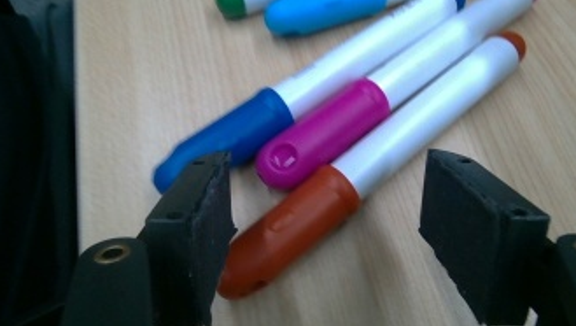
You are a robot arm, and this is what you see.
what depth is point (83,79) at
About 0.15 m
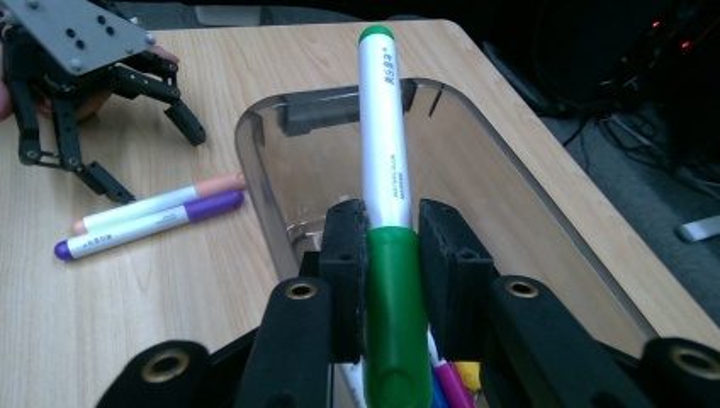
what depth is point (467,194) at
About 0.28 m
